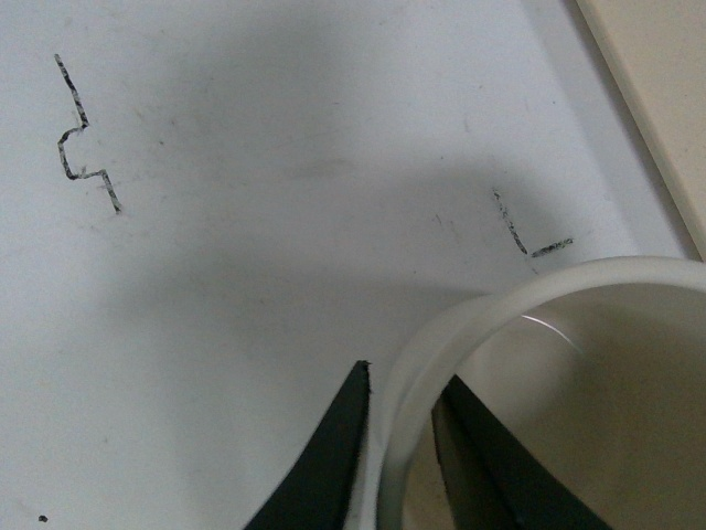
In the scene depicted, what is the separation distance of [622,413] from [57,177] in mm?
220

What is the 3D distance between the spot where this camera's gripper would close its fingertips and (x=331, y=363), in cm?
6.3

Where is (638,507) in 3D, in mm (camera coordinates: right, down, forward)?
(85, 71, 131)

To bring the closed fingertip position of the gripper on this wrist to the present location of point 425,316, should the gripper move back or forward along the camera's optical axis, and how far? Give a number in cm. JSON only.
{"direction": "forward", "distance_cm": 6.0}

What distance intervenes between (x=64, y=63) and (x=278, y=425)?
0.163m

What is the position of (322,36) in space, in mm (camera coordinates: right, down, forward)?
(-12, -92, 171)

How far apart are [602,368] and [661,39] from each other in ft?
0.417

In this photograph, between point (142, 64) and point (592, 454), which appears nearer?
point (592, 454)

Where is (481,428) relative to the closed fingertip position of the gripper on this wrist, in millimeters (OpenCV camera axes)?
(13, 6, -26)

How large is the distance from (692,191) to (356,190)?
12.3 cm

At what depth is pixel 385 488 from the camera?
0.248 feet

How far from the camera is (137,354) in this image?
16.1 cm

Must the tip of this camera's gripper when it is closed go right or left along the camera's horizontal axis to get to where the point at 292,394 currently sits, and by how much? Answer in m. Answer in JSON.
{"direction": "left", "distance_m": 0.031}

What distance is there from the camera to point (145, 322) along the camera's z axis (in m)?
0.162

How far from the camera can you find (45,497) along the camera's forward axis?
0.158 m

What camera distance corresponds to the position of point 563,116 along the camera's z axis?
0.167 m

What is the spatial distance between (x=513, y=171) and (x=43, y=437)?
20.0 cm

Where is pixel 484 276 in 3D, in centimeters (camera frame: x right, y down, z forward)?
(4.9, 0.2, 16.3)

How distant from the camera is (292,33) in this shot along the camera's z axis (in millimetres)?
172

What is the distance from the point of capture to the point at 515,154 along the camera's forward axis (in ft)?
0.546

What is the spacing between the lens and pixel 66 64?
171 millimetres

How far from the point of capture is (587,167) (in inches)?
6.52
